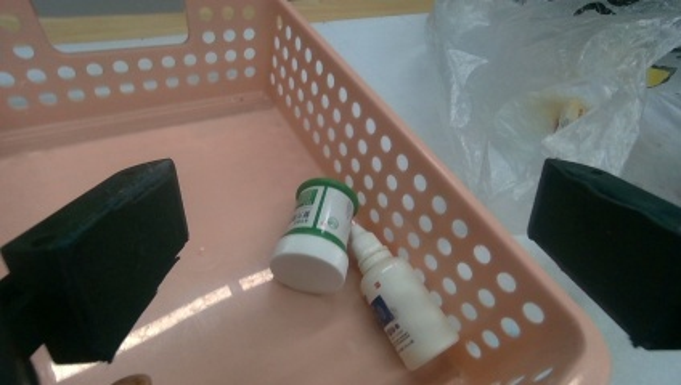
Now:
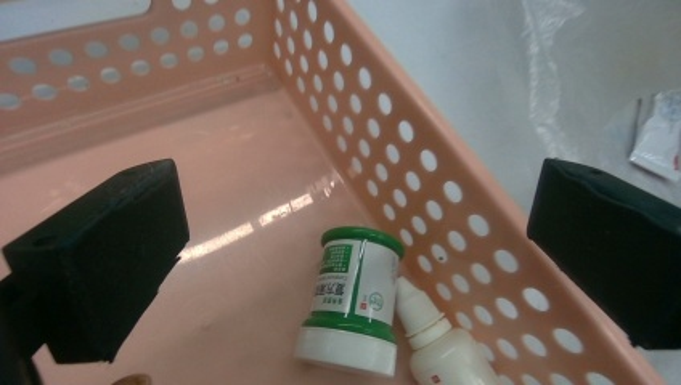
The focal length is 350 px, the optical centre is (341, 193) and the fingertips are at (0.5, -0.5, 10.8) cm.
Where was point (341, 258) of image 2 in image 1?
[309, 197]
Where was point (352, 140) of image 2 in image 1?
[323, 131]
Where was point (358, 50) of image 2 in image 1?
[327, 63]
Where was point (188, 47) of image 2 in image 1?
[206, 72]
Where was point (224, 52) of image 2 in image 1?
[232, 78]
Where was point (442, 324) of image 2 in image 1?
[385, 252]
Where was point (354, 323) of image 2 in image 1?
[315, 232]
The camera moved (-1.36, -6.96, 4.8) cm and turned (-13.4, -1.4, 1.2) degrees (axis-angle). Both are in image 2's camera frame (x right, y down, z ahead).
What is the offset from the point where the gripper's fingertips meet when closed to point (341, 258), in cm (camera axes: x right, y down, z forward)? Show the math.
Match in image 1: (309, 197)
Lens distortion: small
Without the rotation = (309, 197) rotated by (13.4, 1.4, -1.2) degrees = (316, 115)
Shift in y = 115 − 258 = -143 px
Pixels from centre = 115 − 193 = -78 px
Depth = (focal length × move down − pixels from centre × move ahead) / shift = (350 × (-6.96) − (-78) × 4.8) / (-143) = (-2436 − (-374.4)) / (-143) = -2061.6 / (-143) = 14.4 cm
Right of the camera = (x − centre x) × depth / focal length = (341 − 341) × 14.4 / 350 = 0.0 cm
Down from the camera = (y − centre y) × depth / focal length = (258 − 193) × 14.4 / 350 = 2.7 cm
From the fingertips = (right, down, depth) − fingertips = (0.0, 2.7, 14.4) − (0.5, -0.5, 10.8) = (-0.5, 3.2, 3.6) cm
Between the fingers? no
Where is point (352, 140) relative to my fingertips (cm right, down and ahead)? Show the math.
Match in image 1: (323, 131)
Lens distortion: small
Without the rotation = (323, 131) rotated by (13.4, 1.4, -1.2) degrees = (328, 42)
Shift in y = 42 − 140 = -98 px
Pixels from centre = 42 − 193 = -151 px
Depth = (focal length × move down − pixels from centre × move ahead) / shift = (350 × (-6.96) − (-151) × 4.8) / (-98) = (-2436 − (-724.8)) / (-98) = -1711.2 / (-98) = 17.5 cm
Right of the camera = (x − centre x) × depth / focal length = (352 − 341) × 17.5 / 350 = 0.6 cm
Down from the camera = (y − centre y) × depth / focal length = (140 − 193) × 17.5 / 350 = -2.6 cm
From the fingertips = (right, down, depth) − fingertips = (0.6, -2.6, 17.5) − (0.5, -0.5, 10.8) = (0.1, -2.1, 6.7) cm
Between the fingers? no
